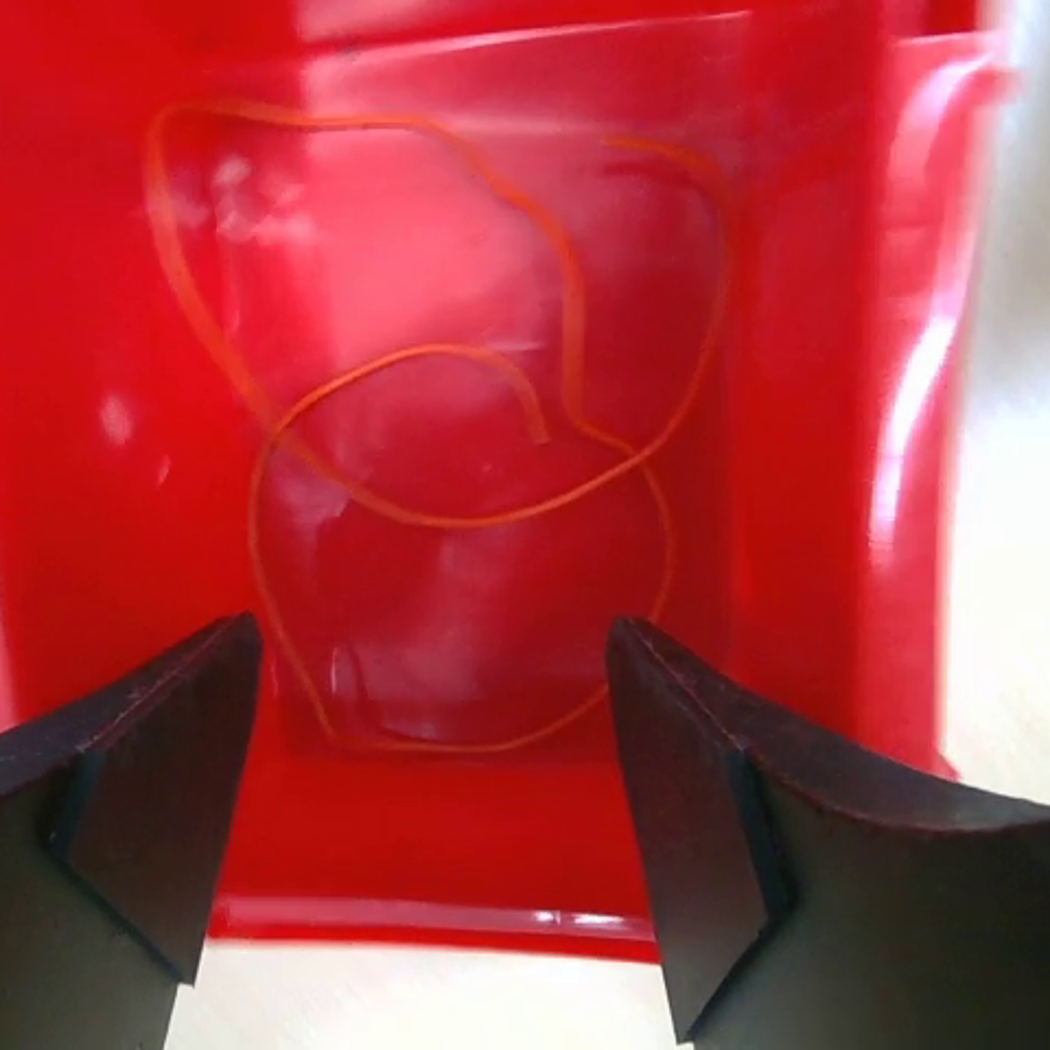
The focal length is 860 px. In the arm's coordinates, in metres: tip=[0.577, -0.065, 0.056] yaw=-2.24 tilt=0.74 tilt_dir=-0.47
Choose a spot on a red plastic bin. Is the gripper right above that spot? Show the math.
Red plastic bin: at (436, 333)
Going straight down, the gripper lands at: (462, 589)
Gap right in the picture ≈ -0.004 m
Gap up in the picture ≈ 0.052 m
Picture right, in the arm's axes = (cos(yaw), sin(yaw)) = (cos(-2.24), sin(-2.24)) = (-0.620, -0.784)
Picture up, in the arm's axes = (-sin(yaw), cos(yaw)) = (0.784, -0.620)
Move = gap right × picture right + gap up × picture up = -0.004 × (-0.620, -0.784) + 0.052 × (0.784, -0.620) = (0.043, -0.029) m
Target = tip + move = (0.577, -0.065) + (0.043, -0.029) = (0.620, -0.094) m
Length of the move = √(0.043² + (-0.029)²) = 0.052 m
Lined up (within 0.02 m)? 0.052 ≥ 0.02, so no
